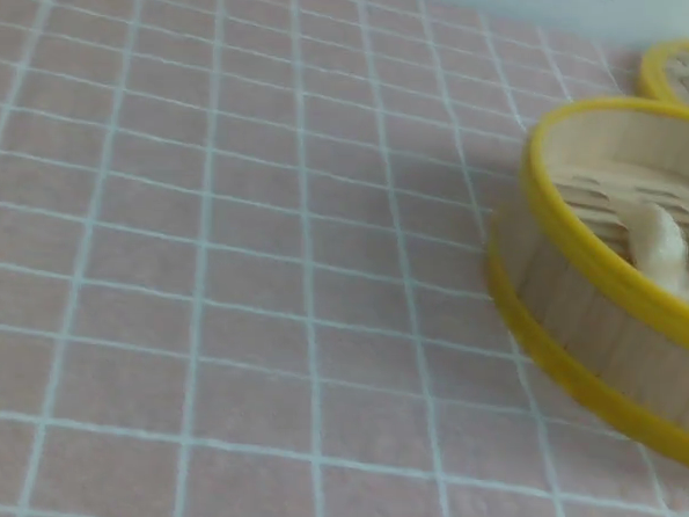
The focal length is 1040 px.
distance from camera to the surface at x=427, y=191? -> around 57.3 centimeters
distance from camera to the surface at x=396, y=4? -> around 79.3 centimeters
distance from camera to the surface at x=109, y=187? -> around 48.7 centimeters
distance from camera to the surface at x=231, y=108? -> around 57.9 centimeters
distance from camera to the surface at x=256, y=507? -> around 36.0 centimeters
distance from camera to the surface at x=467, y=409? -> around 43.4 centimeters
